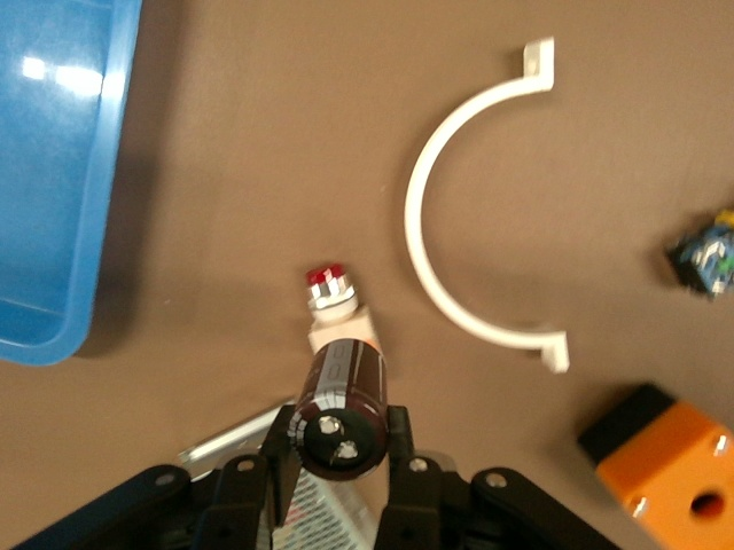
Q1. Give me the depth of the indicator lamp at [330, 303]. (Unit: inches)
A1. 10.7

Q2. The capacitor at [341, 395] — how wide is it in reality (inches)?
A2. 1.1

Q3. Depth estimate for the capacitor at [341, 395], please. (Unit: inches)
A3. 5.0

